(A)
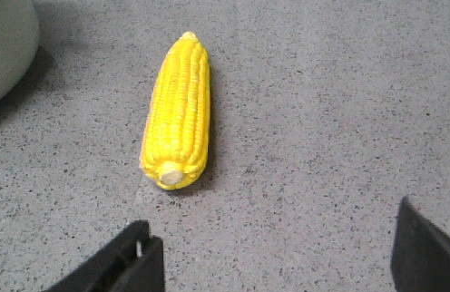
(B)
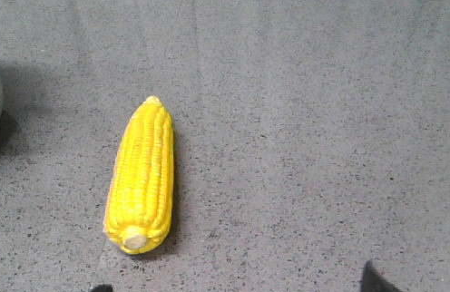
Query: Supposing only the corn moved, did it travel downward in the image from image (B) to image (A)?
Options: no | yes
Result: no
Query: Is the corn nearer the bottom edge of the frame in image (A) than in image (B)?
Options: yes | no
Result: no
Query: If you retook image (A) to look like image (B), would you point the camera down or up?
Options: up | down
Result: up
